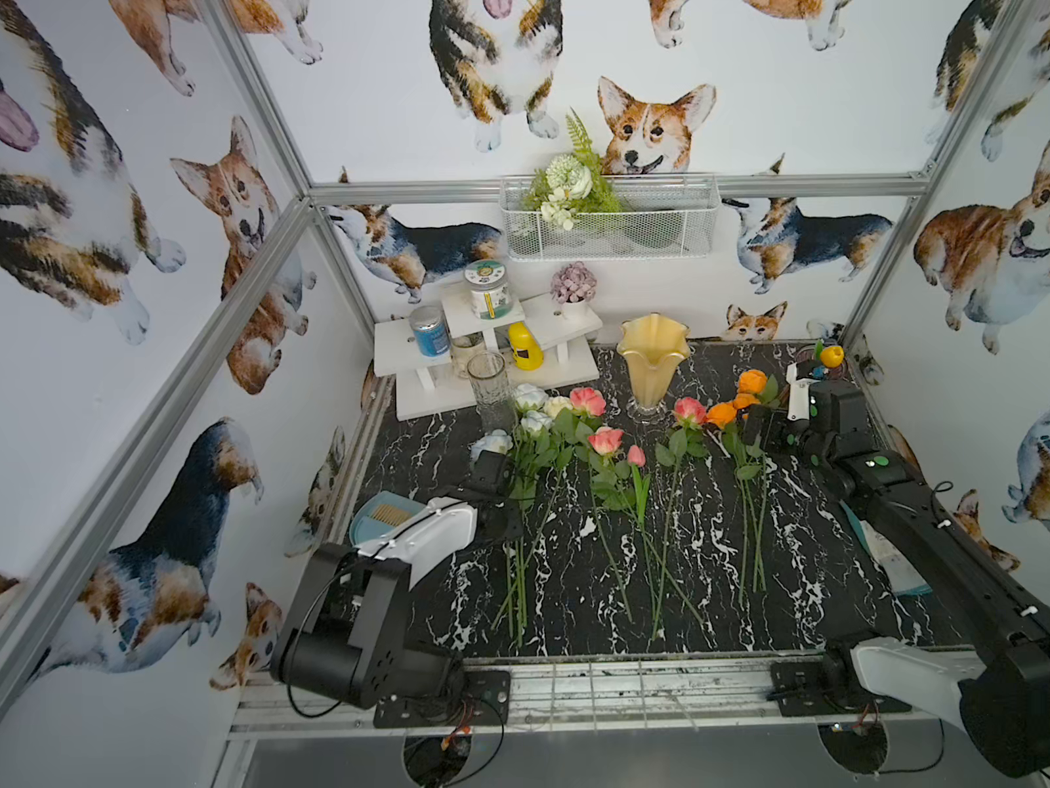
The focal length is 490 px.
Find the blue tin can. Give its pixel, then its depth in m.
(430, 327), 0.947 m
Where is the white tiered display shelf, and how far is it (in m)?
(535, 343), 1.055 m
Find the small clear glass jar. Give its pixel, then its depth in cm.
(464, 347), 111.5 cm
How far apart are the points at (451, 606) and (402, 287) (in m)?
0.704
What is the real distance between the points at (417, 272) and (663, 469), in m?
0.700
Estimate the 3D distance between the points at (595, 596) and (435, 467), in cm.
42.2
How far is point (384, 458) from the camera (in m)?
1.038
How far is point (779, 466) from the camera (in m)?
1.018
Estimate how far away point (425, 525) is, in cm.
56.6
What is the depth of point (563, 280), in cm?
100.1
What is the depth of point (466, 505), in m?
0.642
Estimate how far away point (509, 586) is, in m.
0.858
